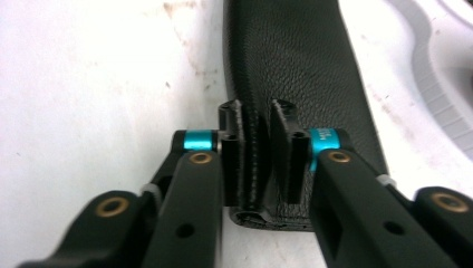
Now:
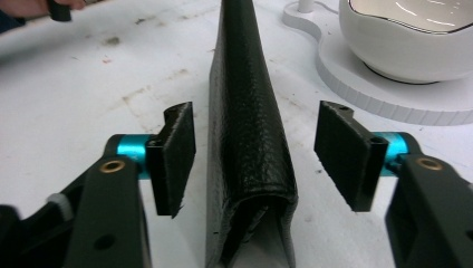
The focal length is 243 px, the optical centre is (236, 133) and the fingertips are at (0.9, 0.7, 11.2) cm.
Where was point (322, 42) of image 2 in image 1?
[432, 42]
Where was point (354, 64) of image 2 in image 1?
[463, 85]
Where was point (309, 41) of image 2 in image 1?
[407, 31]
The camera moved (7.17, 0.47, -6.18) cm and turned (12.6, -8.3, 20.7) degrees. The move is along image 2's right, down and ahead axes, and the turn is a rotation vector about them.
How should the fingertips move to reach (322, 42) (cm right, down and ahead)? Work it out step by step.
Match in image 1: (432, 42)
Lens distortion: small
With the camera's turn undone = (432, 42) rotated by (-12.6, 8.3, -20.7) degrees = (436, 21)
Shift in x = 436 - 322 = 114 px
Pixels from centre = 436 - 236 = 200 px
Depth = (focal length · move right - pixels from centre · move ahead) / shift = (243 · 7.17 - 200 · (-6.18)) / 114 = (1742.31 - (-1236)) / 114 = 2978.31 / 114 = 26.1 cm
Right of the camera ≈ 9.4 cm
Down from the camera ≈ -9.8 cm
Offset = (right, down, depth) - fingertips = (9.4, -9.8, 26.1) - (0.9, 0.7, 11.2) = (8.5, -10.5, 14.9) cm
Between the fingers? no
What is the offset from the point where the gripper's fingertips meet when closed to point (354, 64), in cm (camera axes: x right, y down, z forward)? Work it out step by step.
Match in image 1: (463, 85)
Lens distortion: small
With the camera's turn undone = (463, 85) rotated by (-12.6, 8.3, -20.7) degrees = (495, 45)
Shift in x = 495 - 354 = 141 px
Pixels from centre = 495 - 236 = 259 px
Depth = (focal length · move right - pixels from centre · move ahead) / shift = (243 · 7.17 - 259 · (-6.18)) / 141 = (1742.31 - (-1600.62)) / 141 = 3342.93 / 141 = 23.7 cm
Right of the camera = (x - centre x) · depth / focal length = (354 - 236) · 23.7 / 243 = 11.5 cm
Down from the camera = (y - centre y) · depth / focal length = (64 - 133) · 23.7 / 243 = -6.7 cm
Offset = (right, down, depth) - fingertips = (11.5, -6.7, 23.7) - (0.9, 0.7, 11.2) = (10.6, -7.4, 12.5) cm
Between the fingers? no
